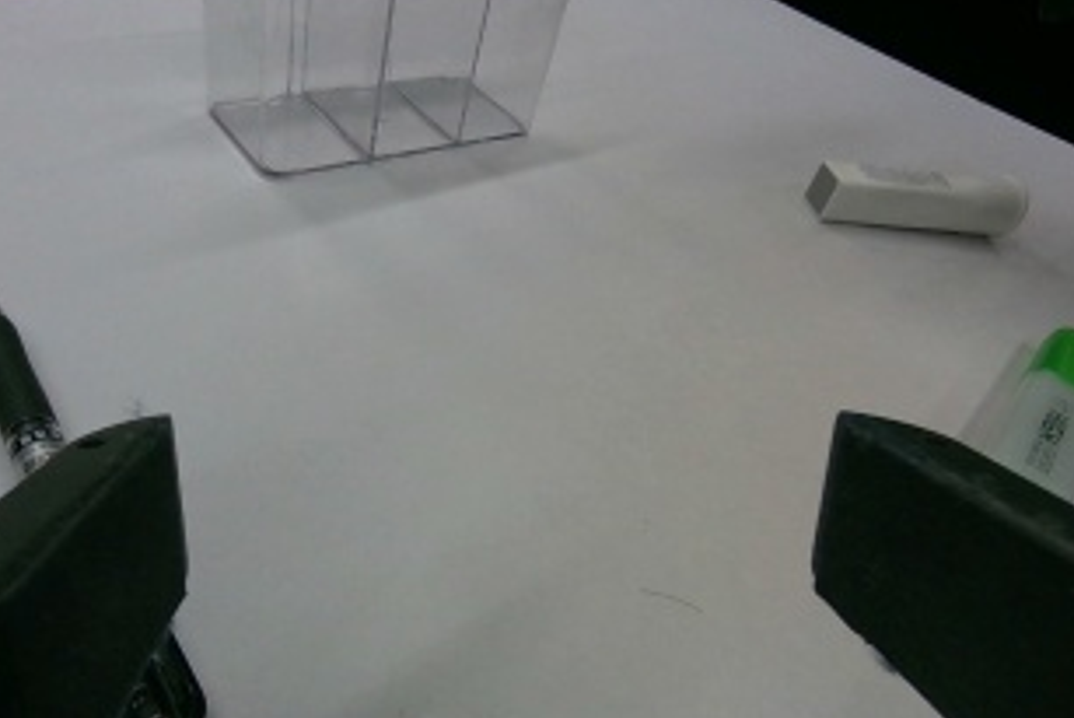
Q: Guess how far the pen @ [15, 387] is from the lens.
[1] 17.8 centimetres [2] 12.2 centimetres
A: [1]
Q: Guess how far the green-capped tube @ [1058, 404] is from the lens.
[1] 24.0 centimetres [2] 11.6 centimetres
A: [1]
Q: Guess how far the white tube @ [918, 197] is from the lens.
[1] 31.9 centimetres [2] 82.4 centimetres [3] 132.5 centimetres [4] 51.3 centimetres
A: [1]
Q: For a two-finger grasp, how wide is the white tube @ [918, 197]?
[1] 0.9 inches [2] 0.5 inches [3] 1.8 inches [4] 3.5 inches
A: [1]
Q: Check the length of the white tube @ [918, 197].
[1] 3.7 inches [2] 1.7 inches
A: [1]
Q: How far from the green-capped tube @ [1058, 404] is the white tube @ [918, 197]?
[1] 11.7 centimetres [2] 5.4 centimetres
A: [1]
